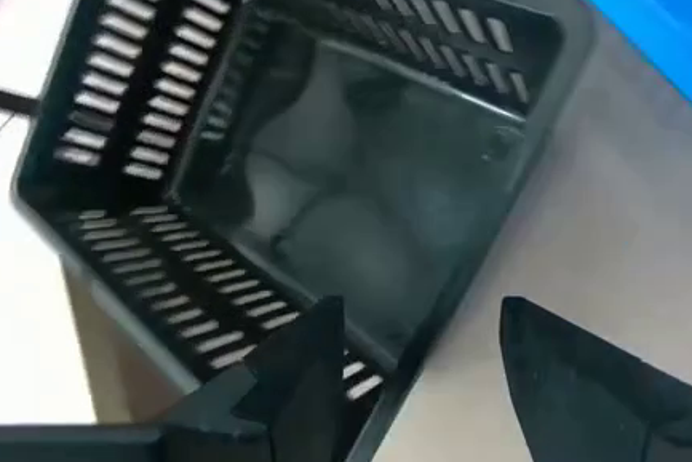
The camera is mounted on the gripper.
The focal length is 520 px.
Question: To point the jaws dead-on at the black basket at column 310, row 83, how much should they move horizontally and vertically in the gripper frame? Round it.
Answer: left: 3 cm, up: 4 cm

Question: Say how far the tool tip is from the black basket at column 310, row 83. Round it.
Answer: 10 cm

